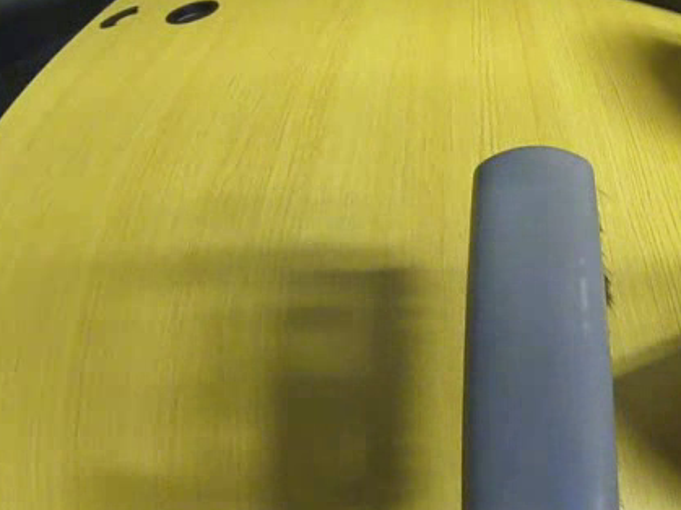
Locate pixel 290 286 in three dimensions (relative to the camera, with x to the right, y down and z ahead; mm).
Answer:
(-29, 19, 295)

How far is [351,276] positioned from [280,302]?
43mm

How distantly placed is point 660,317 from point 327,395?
0.677ft

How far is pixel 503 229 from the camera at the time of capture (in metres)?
0.124

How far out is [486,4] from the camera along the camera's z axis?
47.5 cm

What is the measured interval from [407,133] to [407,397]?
0.677ft

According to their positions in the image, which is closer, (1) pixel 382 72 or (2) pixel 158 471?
(2) pixel 158 471

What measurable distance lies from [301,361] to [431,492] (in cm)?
10.1

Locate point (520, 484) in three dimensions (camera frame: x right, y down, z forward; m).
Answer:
(0.033, 0.052, 0.089)

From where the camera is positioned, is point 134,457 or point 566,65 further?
point 566,65

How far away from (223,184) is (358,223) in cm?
9.9

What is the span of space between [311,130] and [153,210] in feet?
0.403

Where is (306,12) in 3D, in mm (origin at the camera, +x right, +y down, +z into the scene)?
(-57, -267, 466)

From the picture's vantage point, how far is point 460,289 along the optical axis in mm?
287

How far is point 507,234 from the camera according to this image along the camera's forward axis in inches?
4.82

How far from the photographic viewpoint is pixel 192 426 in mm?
254

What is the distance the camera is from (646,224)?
309mm

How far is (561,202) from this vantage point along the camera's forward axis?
0.123 m

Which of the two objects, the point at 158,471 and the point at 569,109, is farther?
the point at 569,109

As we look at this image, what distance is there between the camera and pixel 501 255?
120mm

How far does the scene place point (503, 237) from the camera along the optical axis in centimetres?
12.2
